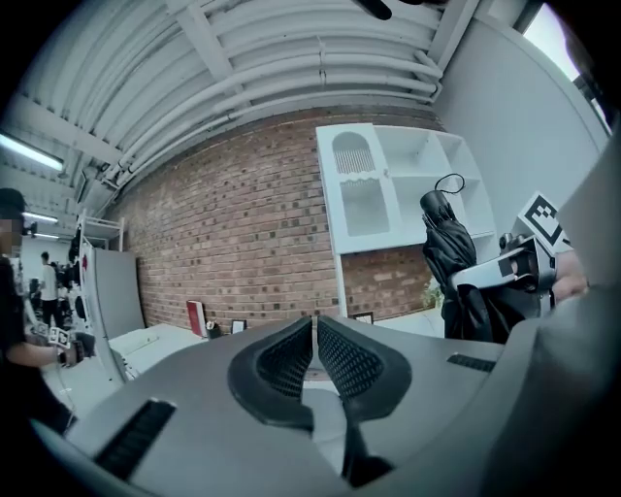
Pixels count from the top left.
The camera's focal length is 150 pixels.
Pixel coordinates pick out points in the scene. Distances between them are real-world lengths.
The estimated distance from the spot at pixel x=264, y=162 to the spot at pixel x=247, y=207 is 36.5cm.
The estimated distance from the spot at pixel x=219, y=322 to the spot at pixel x=194, y=286 is 35.1cm.
The estimated distance from the spot at pixel x=348, y=155 to the spot at pixel x=362, y=198 is 22.3cm.
Of the spot at pixel x=348, y=155 and the spot at pixel x=247, y=207, the one nearer the lens is the spot at pixel x=348, y=155.
Relative to the camera, the spot at pixel x=237, y=236 sits at a depth of 95.3cm.
When the spot at pixel x=194, y=286 and the spot at pixel x=362, y=198 are compared by camera distance, the farther is the spot at pixel x=194, y=286.
